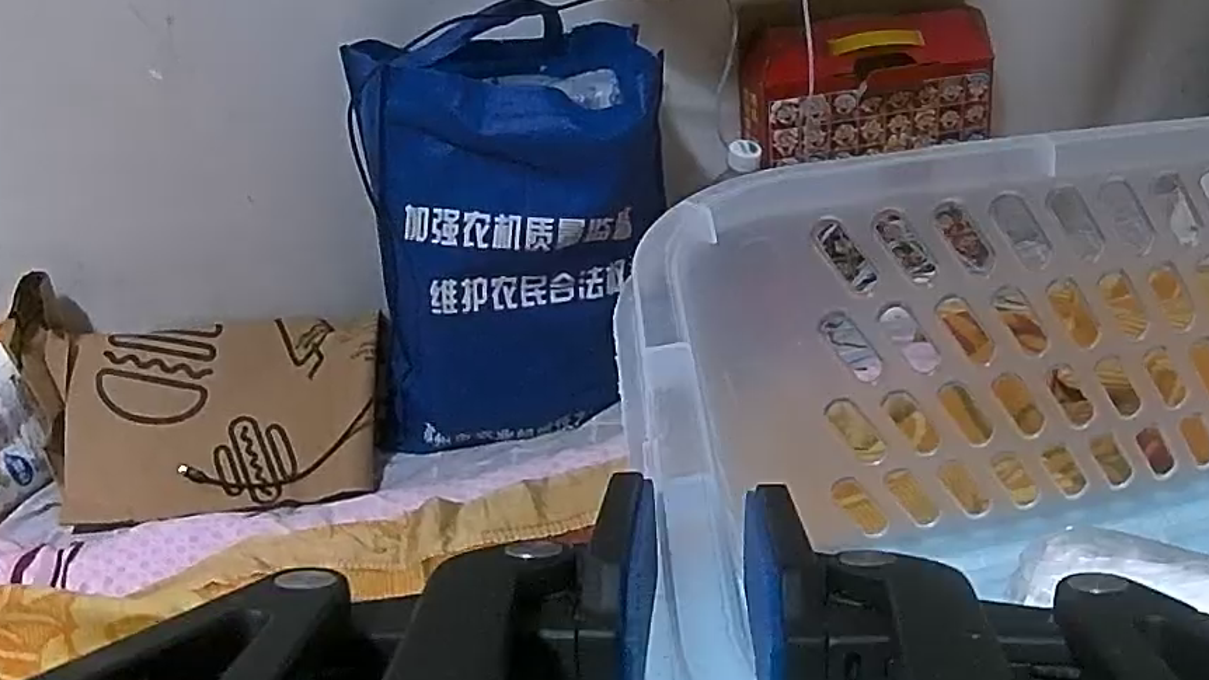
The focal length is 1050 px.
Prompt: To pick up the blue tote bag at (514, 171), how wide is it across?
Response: 24.3 cm

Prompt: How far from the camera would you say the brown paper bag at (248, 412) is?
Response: 87.6 cm

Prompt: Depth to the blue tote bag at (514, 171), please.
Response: 82.1 cm

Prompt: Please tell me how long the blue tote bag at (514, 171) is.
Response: 37.8 cm

